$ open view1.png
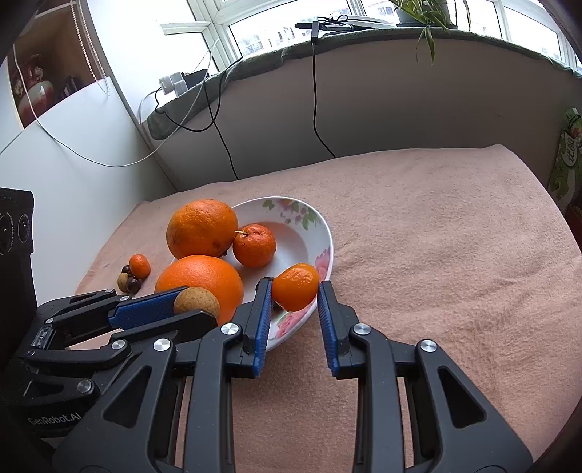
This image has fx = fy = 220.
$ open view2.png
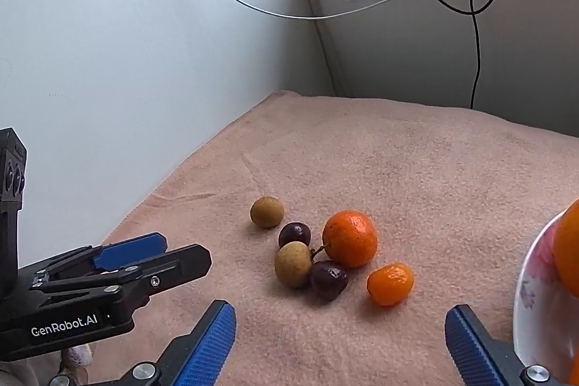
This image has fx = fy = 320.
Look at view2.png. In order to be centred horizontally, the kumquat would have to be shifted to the left.
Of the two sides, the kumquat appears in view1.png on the left.
